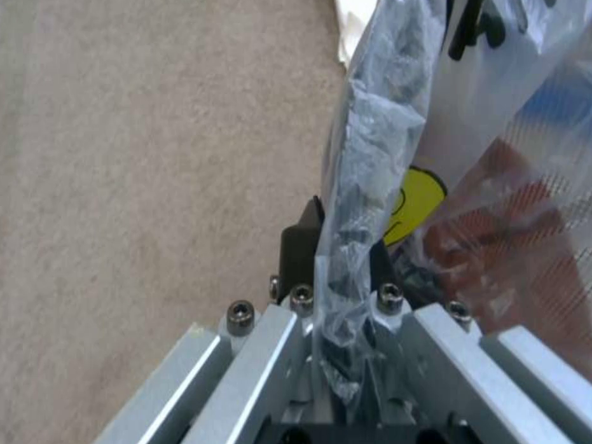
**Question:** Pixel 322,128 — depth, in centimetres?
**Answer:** 41.2 centimetres

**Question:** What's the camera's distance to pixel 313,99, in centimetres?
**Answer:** 42.2 centimetres

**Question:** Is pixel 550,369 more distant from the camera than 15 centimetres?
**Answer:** nope

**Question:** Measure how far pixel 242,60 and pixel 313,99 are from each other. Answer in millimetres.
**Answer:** 108 millimetres

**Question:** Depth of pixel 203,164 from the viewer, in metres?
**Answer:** 0.387 metres

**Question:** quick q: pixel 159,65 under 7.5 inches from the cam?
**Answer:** nope

